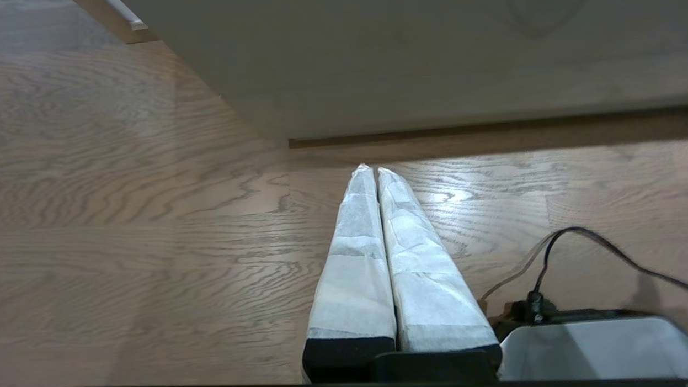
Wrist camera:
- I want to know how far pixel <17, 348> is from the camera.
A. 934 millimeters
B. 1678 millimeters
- A.
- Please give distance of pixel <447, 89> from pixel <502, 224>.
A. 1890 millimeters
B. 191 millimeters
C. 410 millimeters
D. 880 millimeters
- C.
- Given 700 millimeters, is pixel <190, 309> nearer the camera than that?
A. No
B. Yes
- A.
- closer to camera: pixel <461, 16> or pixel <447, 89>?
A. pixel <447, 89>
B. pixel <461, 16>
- B.
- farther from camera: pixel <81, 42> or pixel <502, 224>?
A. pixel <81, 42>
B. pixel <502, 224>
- A.
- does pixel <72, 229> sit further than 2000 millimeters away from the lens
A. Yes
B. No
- B.
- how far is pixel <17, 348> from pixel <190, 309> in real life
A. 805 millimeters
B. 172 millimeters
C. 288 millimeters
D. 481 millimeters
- D.
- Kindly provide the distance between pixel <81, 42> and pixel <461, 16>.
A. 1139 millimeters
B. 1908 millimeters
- A.
